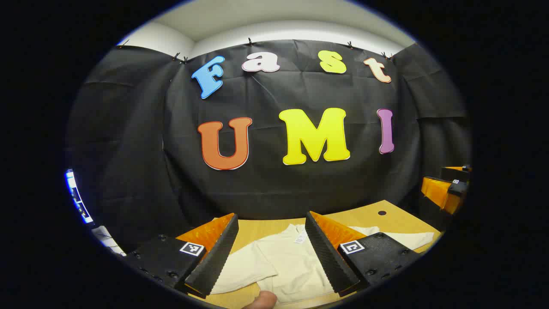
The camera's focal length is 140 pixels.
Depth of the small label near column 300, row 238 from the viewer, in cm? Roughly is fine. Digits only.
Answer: 48
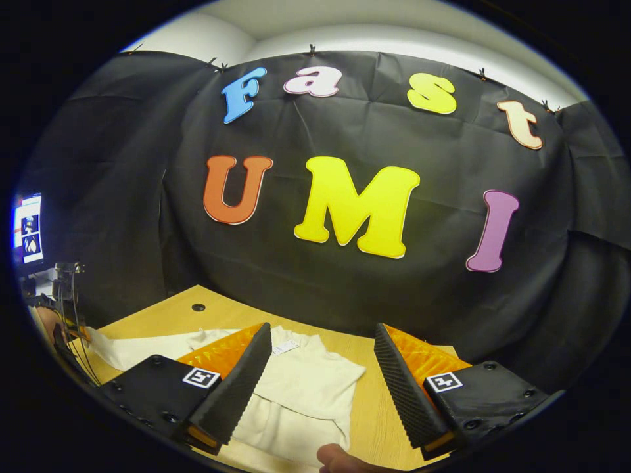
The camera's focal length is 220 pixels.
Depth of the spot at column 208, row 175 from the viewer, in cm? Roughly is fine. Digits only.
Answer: 78
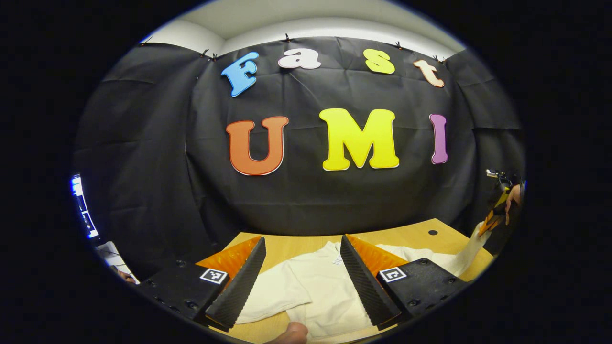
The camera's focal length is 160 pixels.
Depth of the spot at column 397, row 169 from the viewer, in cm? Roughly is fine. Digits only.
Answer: 59
